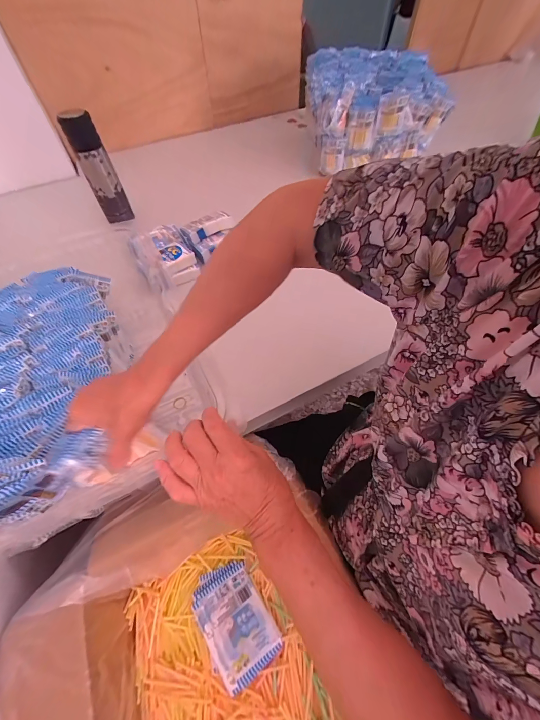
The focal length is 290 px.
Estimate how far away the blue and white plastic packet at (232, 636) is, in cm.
38.0
